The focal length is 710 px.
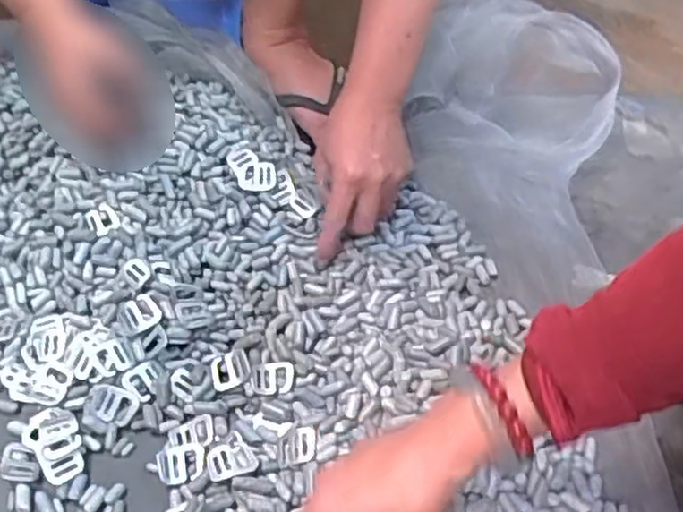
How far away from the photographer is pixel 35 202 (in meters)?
0.621

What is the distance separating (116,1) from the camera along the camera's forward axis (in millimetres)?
738

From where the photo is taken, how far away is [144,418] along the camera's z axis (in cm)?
51.6

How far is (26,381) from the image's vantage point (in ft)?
1.712

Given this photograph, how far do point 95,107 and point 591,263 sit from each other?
44.5cm

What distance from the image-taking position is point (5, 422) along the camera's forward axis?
19.93 inches

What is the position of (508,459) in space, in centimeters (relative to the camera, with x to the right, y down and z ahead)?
(8.4, 10.3, 36.2)

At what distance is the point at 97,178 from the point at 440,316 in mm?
320

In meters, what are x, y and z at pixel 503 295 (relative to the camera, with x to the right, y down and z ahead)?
(0.136, 0.033, 0.601)

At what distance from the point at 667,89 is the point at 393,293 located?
0.711 meters

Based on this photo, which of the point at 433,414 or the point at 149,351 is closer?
the point at 433,414

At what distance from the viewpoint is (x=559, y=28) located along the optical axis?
2.238 feet

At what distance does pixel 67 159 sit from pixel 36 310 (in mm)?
152

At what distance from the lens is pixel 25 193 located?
0.633m

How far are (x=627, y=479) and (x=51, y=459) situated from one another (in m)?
0.396

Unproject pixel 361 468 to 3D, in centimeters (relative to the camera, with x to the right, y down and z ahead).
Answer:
(1.1, 11.5, 38.3)

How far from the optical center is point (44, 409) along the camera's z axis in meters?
0.503

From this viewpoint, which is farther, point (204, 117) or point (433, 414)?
point (204, 117)

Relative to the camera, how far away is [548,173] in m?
0.680

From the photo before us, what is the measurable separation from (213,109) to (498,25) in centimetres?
29.1

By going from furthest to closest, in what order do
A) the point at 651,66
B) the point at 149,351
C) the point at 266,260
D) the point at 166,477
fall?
the point at 651,66, the point at 266,260, the point at 149,351, the point at 166,477

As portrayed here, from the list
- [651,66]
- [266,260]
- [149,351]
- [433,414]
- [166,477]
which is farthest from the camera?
[651,66]

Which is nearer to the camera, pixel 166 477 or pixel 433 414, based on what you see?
pixel 433 414
